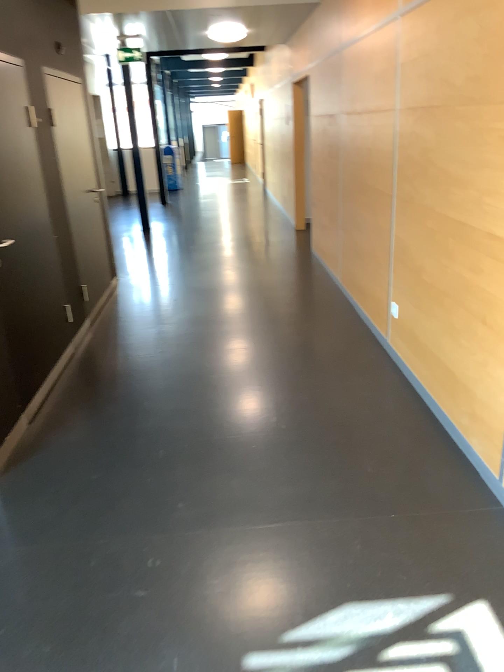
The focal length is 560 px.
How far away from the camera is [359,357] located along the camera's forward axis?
3.76 m

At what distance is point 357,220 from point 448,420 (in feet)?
6.15

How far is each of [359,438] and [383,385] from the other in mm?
614

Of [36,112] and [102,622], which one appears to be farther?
[36,112]

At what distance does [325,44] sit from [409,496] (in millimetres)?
4000

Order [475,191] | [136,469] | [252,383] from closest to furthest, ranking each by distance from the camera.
[475,191], [136,469], [252,383]

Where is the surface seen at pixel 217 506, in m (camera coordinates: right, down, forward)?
(-0.14, 0.76, 2.37)

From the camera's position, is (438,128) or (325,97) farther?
(325,97)

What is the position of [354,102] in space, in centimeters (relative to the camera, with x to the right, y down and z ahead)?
(73, -160, 393)

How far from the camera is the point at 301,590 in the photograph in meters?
1.92

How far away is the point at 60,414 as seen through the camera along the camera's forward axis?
10.5 feet

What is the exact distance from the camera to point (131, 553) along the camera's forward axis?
214 centimetres

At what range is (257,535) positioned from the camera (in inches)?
86.3

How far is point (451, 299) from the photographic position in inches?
101

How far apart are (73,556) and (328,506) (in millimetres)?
1033

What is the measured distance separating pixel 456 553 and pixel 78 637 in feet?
4.41

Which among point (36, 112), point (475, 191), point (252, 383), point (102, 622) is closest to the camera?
point (102, 622)

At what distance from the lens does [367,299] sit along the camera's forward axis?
404 cm

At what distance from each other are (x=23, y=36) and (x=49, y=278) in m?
1.64

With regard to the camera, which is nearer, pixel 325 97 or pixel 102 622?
pixel 102 622

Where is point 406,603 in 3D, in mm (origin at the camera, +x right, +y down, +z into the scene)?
(517, 911, 1844)

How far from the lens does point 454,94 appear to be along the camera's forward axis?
7.77 ft

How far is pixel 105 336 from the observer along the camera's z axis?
14.4ft
